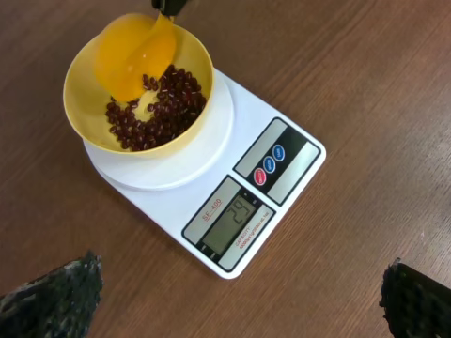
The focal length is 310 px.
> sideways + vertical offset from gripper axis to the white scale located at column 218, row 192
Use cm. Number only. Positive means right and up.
[-2.5, -6.7]
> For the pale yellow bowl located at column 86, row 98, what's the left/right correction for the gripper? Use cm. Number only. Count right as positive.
-13.6
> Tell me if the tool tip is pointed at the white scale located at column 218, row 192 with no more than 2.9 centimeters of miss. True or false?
False.
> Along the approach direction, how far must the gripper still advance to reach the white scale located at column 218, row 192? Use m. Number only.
0.167
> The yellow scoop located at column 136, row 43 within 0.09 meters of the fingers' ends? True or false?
False.
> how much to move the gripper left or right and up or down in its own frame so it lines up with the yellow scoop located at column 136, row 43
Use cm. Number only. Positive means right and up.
[-7.7, 5.8]
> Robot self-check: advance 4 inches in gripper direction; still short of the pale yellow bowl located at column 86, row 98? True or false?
True.
